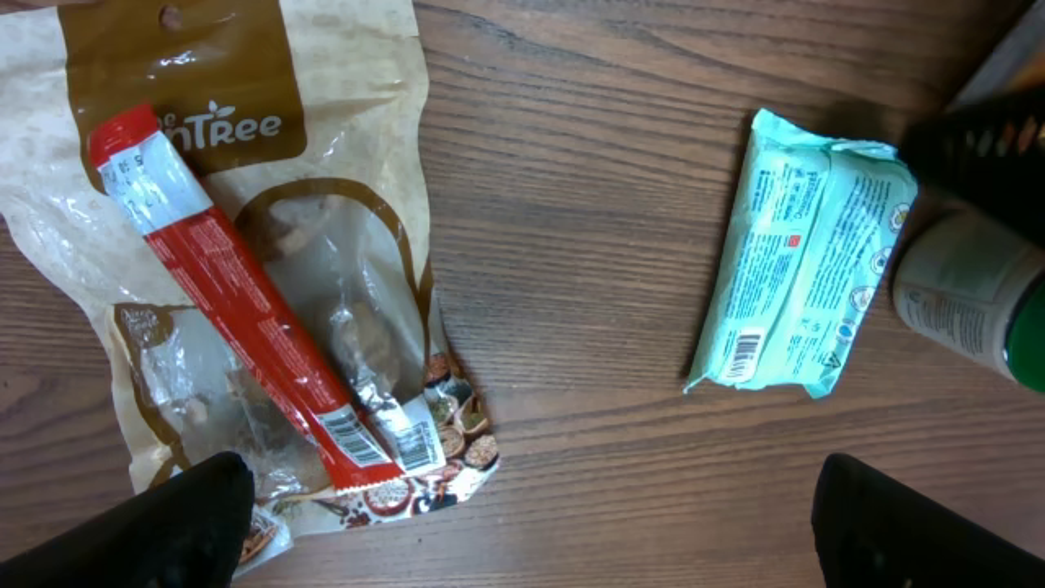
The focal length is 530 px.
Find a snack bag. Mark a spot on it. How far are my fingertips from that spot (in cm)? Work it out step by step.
Where the fingertips would meet: at (518, 483), depth ≈ 9.5 cm
Snack bag: at (281, 82), depth ≈ 17.8 cm
Forward = object depth − fingertip depth = 17.8 − 9.5 = 8.3 cm
Right of the fingertips ≈ -8.1 cm
Down from the fingertips ≈ -10.6 cm
Total distance = √(forward² + right² + down²) = √(8.3² + (-8.1)² + (-10.6)²) = 15.7 cm
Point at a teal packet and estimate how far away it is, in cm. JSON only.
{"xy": [828, 188], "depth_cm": 21.8}
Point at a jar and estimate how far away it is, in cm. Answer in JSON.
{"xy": [970, 275], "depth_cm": 22.8}
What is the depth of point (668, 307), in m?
0.255
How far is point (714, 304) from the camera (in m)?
0.248
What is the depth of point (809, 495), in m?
0.088
